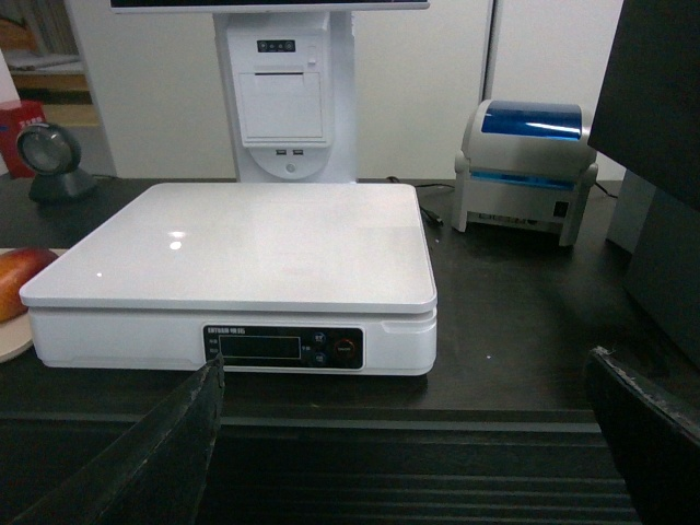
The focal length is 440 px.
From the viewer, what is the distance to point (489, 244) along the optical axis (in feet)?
2.073

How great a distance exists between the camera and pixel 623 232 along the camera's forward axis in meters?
0.616

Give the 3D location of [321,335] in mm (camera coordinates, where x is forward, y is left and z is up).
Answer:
(358, 29, -51)

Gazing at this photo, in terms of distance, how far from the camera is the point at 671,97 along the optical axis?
1.197 ft

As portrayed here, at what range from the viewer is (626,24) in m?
0.445

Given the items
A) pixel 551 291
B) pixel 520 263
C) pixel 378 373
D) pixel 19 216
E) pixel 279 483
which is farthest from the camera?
pixel 19 216

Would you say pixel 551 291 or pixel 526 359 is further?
pixel 551 291

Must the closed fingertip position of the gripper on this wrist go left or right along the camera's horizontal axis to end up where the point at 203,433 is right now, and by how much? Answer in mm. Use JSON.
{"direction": "left", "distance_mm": 39}

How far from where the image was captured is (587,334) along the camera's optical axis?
45.8 centimetres

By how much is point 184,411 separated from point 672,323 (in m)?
0.504

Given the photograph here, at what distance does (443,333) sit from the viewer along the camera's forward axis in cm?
45.9

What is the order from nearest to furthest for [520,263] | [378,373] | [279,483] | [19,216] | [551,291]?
[378,373] → [279,483] → [551,291] → [520,263] → [19,216]

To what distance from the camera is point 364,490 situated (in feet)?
1.387

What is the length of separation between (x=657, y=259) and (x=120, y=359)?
53.7 centimetres

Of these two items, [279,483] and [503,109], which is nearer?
[279,483]

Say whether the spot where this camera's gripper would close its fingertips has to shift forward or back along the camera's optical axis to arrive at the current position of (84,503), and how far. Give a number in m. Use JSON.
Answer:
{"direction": "back", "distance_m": 0.040}

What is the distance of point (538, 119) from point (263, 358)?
0.469 m

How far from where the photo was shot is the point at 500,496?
0.420 metres

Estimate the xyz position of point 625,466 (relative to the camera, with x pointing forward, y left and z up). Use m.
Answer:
(0.086, -0.052, -0.038)

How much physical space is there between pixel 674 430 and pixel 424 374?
339mm

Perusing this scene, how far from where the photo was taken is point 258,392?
38.5 centimetres

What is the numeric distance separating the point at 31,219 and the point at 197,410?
0.830 metres

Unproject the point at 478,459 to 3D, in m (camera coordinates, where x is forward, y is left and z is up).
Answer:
(0.401, -0.110, -0.171)

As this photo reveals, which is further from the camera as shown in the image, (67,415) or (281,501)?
(281,501)

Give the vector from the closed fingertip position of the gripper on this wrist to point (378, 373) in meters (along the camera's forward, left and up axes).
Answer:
(0.272, -0.009, -0.062)

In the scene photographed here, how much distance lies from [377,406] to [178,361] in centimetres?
17.4

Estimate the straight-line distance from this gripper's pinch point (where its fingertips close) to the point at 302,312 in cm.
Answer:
26.3
